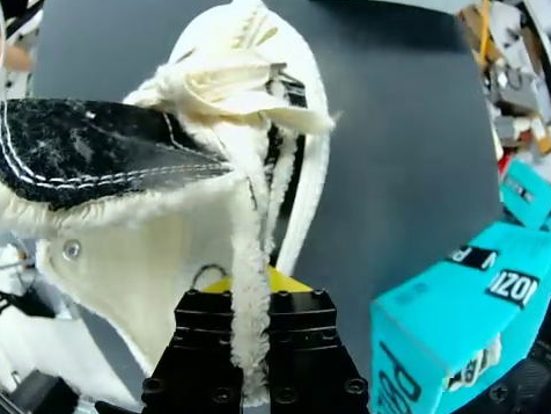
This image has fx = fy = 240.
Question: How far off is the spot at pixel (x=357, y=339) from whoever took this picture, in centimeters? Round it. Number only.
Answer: 28

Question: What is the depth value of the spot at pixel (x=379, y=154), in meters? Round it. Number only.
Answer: 0.25

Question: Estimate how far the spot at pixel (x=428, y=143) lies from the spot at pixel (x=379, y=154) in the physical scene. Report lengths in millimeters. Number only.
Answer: 82

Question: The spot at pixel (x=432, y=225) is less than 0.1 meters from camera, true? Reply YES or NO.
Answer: NO.

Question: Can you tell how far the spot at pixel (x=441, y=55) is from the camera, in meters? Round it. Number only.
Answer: 0.24

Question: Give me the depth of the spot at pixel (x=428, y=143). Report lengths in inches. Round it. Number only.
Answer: 10

